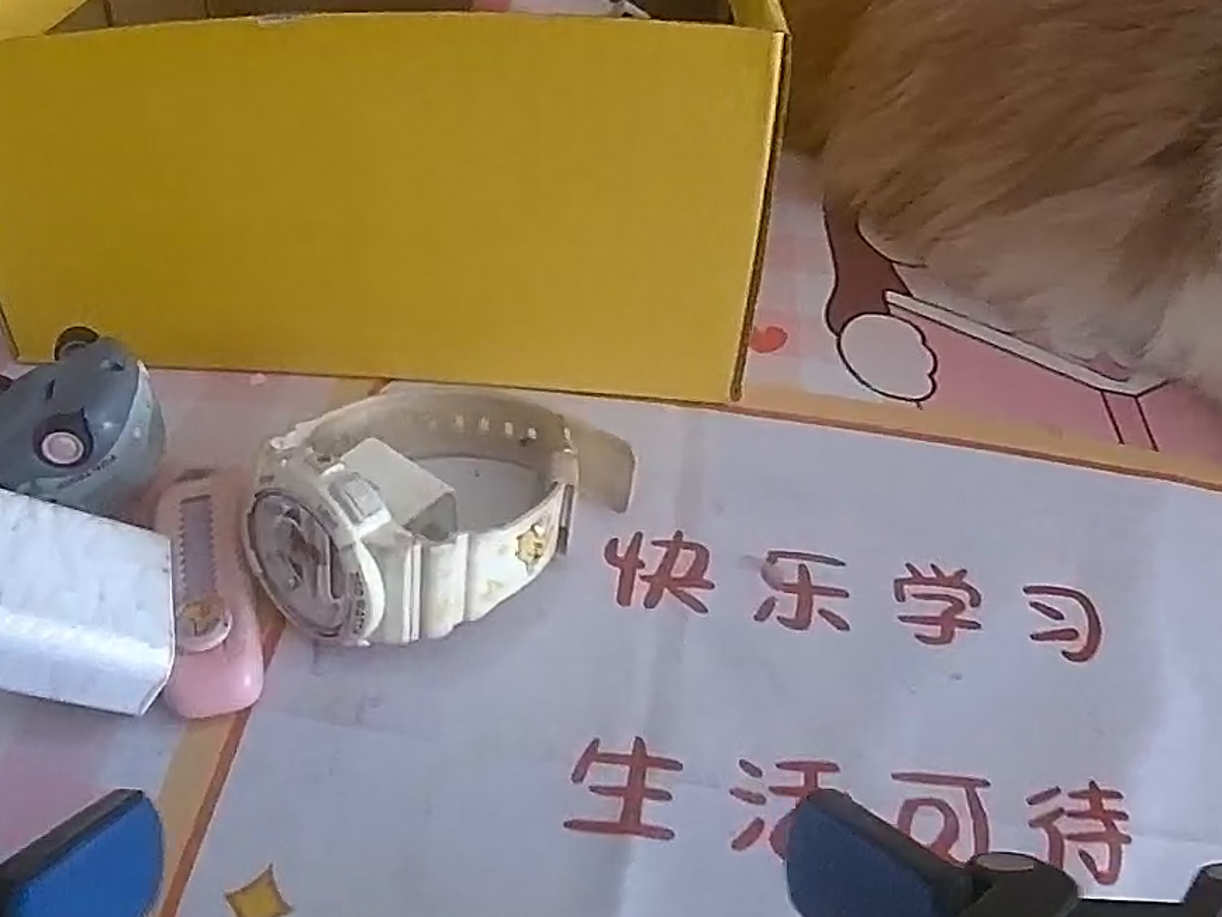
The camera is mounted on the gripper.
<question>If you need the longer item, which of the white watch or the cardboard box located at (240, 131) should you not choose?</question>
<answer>the white watch</answer>
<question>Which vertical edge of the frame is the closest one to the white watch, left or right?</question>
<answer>left</answer>
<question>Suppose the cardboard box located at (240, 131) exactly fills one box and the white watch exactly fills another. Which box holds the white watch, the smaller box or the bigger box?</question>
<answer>the smaller box</answer>
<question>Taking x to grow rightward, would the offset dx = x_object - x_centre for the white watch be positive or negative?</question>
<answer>negative</answer>
